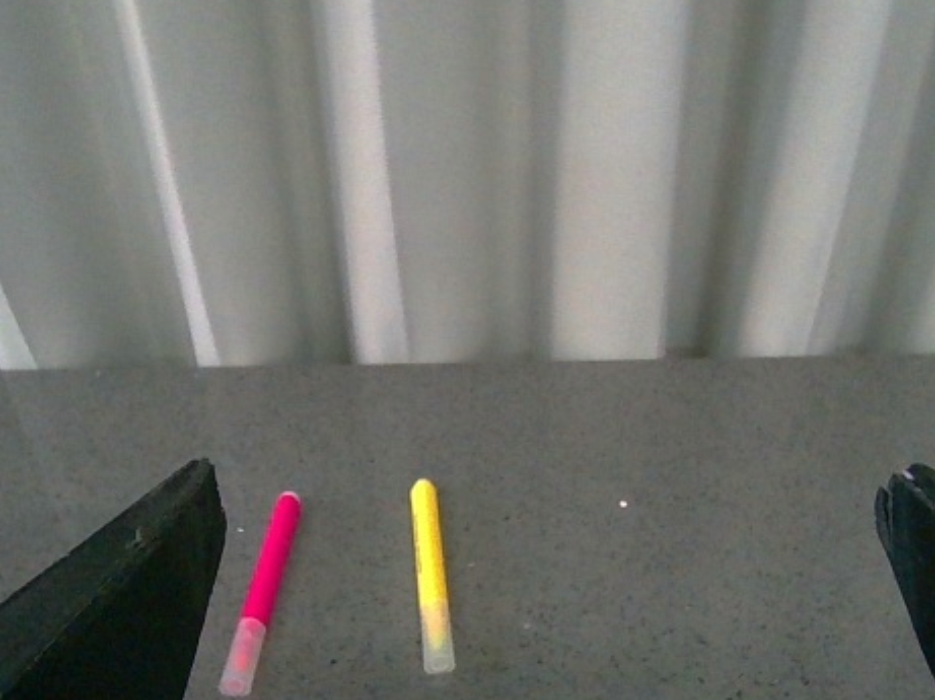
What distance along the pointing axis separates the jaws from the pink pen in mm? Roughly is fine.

216

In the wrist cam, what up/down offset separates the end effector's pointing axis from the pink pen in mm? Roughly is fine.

down 285

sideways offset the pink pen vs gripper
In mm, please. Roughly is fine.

left 124

